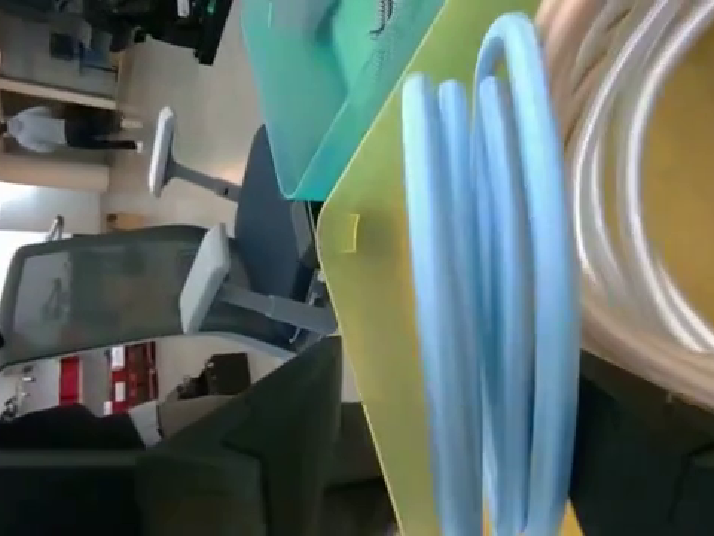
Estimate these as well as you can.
What's the approach-axis offset to the white coil at (683, 194) from the fingertips in cm? Just the number.
Answer:
6.3
gap between jaw tips and the blue coil at (488, 268) in cm? Just the number.
Answer:
3.3
What's the planar correction from the current tool axis to the white coil at (683, 194) in cm? Just the number. Use signs: + is left and up.
Answer:
[-8.9, 2.4]
